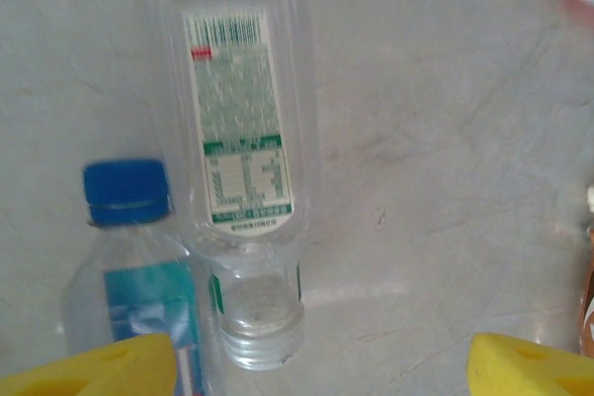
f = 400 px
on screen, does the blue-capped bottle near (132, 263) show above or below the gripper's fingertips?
In the photo, the blue-capped bottle near (132, 263) is above the gripper's fingertips.
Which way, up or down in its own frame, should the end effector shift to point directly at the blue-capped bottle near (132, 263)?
Shift down.
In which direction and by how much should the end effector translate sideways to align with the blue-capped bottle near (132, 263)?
3.5 inches left or so.
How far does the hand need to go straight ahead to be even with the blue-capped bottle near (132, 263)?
3.6 inches or so.
